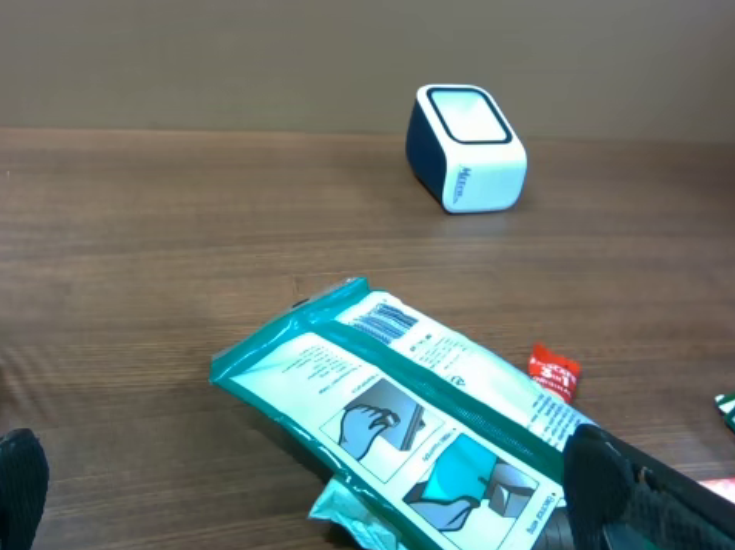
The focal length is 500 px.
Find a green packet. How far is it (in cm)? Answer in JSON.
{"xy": [422, 433], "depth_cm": 23.5}
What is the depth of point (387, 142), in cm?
61.4
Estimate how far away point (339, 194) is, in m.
0.500
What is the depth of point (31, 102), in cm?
55.0
